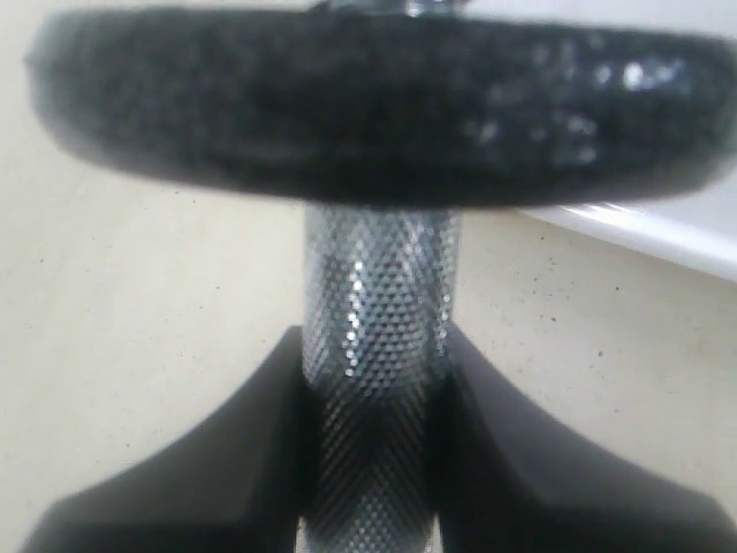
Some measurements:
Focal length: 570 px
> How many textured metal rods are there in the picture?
Just one
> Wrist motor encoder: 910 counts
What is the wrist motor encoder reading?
910 counts
> camera to the surface at (58, 437) distance pls
Roughly is fine.
28cm
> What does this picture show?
A close-up of a silver, textured metal rod running through a thick black rounded piece, with dark gripper fingers below and a pale speckled surface behind.
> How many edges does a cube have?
Twelve edges
> Where along the depth axis is the bar at (380, 312), counting from the camera? Roughly is fine.
9cm
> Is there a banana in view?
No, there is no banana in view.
